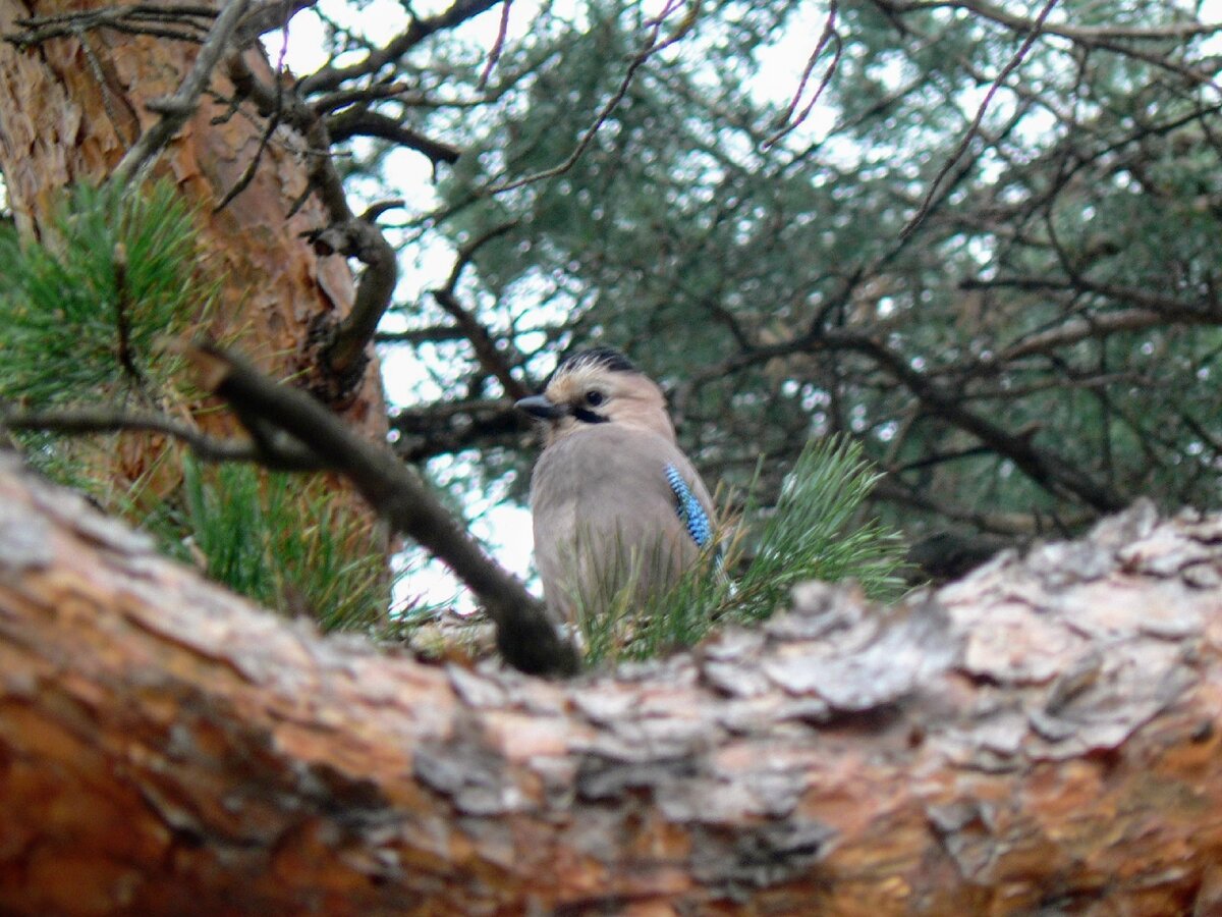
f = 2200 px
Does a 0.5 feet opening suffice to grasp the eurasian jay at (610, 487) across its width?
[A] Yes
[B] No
[A]
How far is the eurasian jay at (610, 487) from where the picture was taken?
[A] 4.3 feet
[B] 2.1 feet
[A]
